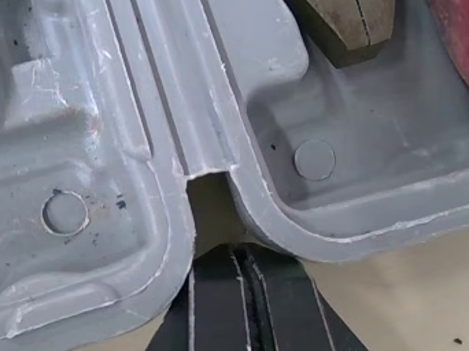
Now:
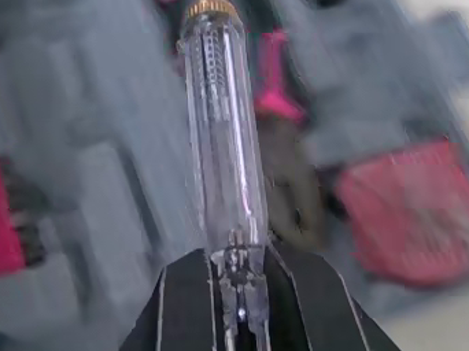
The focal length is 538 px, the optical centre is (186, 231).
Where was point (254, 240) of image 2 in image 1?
moved
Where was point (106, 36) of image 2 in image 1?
out of view
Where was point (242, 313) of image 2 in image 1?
moved
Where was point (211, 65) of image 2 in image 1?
out of view
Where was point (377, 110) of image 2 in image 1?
out of view
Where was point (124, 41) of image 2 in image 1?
out of view
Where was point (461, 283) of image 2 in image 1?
out of view
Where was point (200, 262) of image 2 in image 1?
on the gripper
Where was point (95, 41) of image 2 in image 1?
out of view
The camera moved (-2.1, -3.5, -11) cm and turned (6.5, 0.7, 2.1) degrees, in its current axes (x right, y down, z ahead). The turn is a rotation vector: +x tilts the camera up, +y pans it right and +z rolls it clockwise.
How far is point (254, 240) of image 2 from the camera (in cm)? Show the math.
In image 1: it moved, so can't triangulate
Estimated depth ≈ 9.6 cm
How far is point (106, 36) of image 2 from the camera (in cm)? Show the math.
In image 1: out of view, so can't triangulate
Estimated depth ≈ 22.9 cm
